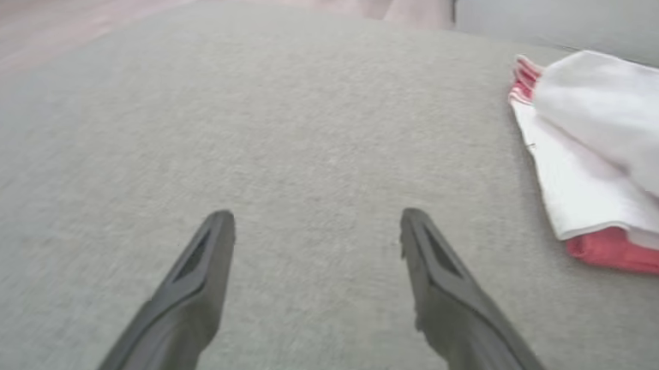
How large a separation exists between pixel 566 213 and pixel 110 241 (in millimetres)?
206

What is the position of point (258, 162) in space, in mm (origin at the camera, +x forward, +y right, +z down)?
(226, -39, -12)

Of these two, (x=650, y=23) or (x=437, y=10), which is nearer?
(x=650, y=23)

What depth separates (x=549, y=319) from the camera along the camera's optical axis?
0.554ft

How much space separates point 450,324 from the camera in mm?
80

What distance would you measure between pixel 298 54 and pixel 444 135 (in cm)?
14.6

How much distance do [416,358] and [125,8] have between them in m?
1.65

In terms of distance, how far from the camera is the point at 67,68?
11.63 inches

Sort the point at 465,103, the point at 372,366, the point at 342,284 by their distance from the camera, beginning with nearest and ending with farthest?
1. the point at 372,366
2. the point at 342,284
3. the point at 465,103

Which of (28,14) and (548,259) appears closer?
(548,259)

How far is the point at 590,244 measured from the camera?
185mm

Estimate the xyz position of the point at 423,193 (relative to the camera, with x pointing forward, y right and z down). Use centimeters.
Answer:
(21.7, 4.8, 0.5)

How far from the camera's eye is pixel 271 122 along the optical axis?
25.5 cm

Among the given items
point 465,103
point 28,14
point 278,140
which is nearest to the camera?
point 278,140

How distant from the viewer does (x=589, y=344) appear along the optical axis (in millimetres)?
162

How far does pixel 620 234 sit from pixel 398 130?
125 mm

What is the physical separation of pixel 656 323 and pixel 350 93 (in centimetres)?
20.6

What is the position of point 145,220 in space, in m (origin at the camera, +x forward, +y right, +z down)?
(0.190, -0.085, 0.016)

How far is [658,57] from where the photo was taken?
22.50 inches

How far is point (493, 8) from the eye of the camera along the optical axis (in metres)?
0.84

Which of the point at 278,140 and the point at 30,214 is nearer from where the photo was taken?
the point at 30,214

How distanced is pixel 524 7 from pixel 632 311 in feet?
2.18

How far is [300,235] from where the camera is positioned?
19.1 cm
